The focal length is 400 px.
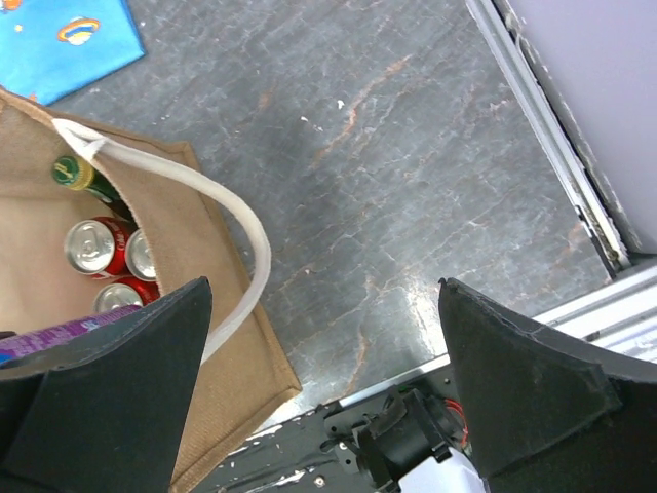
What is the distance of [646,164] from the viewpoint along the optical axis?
39.9 centimetres

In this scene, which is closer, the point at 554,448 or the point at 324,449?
the point at 554,448

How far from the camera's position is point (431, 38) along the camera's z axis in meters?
0.469

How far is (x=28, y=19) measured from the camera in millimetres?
527

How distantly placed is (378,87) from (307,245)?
206 mm

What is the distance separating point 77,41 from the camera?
0.517 meters

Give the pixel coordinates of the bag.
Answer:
(224,351)

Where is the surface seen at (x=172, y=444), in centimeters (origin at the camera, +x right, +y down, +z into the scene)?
(-4.4, 5.6, 11.3)

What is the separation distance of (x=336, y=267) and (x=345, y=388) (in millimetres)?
142

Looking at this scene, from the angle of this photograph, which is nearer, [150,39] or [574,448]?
[574,448]

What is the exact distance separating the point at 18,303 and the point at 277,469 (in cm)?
32.8

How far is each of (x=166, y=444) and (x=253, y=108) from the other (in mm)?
450

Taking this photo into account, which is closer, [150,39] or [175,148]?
[175,148]

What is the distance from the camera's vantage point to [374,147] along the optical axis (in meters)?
0.473

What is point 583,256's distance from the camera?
0.437 metres

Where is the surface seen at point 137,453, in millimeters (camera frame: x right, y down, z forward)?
(-44, 48, 92)

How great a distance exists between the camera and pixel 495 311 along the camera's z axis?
10.7 centimetres

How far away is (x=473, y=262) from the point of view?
0.453 meters
